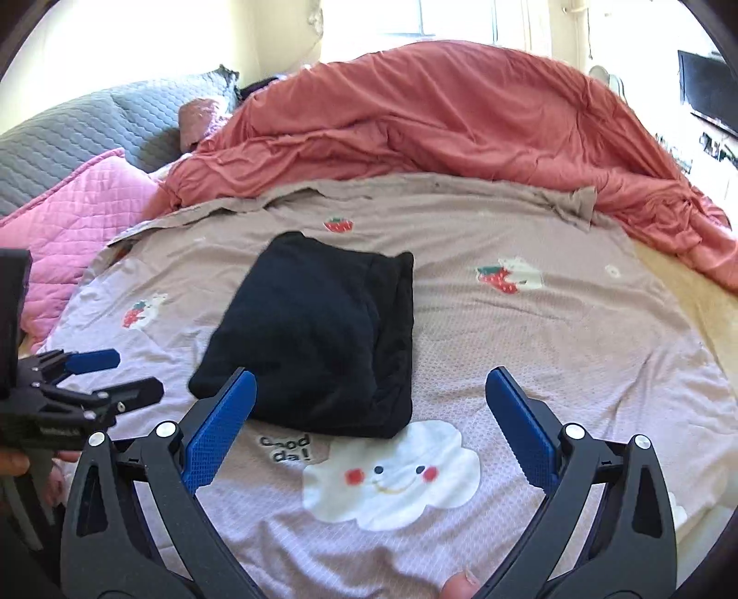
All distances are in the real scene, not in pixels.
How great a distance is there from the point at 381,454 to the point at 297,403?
80mm

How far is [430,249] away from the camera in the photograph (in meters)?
0.427

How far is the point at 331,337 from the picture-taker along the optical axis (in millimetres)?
237

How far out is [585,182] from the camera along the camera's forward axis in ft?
1.542

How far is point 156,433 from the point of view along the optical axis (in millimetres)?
58

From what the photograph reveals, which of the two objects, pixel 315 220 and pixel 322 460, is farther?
pixel 315 220

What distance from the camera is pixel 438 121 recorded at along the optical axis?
58.7 centimetres

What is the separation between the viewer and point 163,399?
240 millimetres

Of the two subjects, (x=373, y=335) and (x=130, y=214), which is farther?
(x=130, y=214)

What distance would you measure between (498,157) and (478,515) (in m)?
0.650

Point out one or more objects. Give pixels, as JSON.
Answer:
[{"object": "pink quilted pillow", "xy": [79, 221]}]

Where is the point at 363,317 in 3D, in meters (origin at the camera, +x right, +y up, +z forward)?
(-0.004, -0.022, 0.256)

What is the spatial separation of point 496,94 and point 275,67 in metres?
2.575

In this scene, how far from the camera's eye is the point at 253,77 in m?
2.018

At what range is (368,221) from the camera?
49.7 cm

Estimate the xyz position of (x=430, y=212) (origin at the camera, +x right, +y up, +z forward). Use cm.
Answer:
(11.7, 15.5, 51.8)

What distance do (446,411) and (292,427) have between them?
0.136 meters

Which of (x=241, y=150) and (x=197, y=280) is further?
(x=241, y=150)
